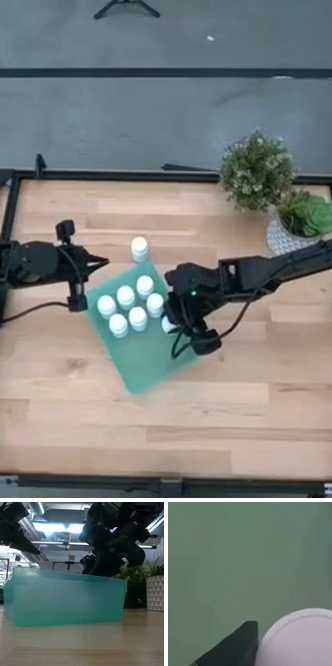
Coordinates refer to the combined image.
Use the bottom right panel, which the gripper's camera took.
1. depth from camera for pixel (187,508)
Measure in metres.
It's about 0.192 metres away.
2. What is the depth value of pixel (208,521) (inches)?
It's roughly 7.4 inches from the lens.
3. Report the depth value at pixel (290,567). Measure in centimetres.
Approximately 17.7 centimetres.
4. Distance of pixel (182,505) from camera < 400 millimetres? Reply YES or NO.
YES
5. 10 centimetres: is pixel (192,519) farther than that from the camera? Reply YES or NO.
YES
